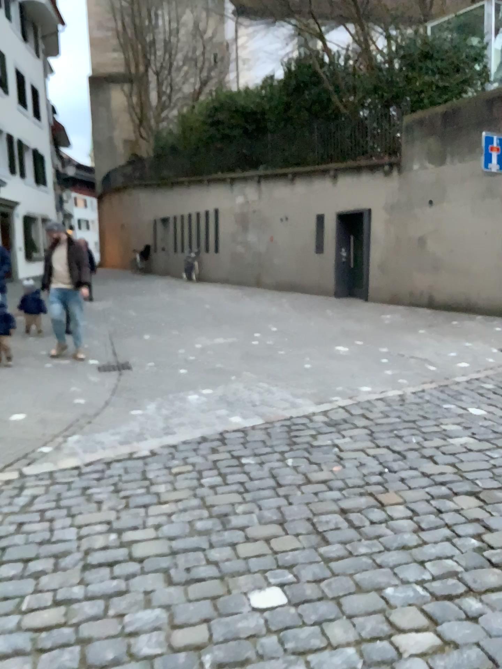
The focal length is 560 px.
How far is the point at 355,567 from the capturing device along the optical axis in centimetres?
229

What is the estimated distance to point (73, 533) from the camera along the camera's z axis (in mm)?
2674

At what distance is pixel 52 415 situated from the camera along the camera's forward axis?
4.53m

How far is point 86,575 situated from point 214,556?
0.54m

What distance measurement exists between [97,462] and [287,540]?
5.14 ft

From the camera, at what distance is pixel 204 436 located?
13.1 feet

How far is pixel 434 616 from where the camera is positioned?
6.44ft

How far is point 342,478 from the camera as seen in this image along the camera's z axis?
10.4 ft

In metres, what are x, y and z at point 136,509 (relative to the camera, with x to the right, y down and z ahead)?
(-0.59, 0.94, 2.89)

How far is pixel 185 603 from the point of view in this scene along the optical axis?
6.90 feet

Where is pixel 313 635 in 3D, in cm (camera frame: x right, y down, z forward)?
(22, 104, 189)

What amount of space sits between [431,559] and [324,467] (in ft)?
3.50

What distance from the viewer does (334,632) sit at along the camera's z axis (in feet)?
6.23

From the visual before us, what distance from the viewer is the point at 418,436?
3771mm

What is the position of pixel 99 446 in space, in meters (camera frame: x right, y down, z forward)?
(-1.03, 0.82, 3.84)

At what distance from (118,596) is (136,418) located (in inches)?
90.6
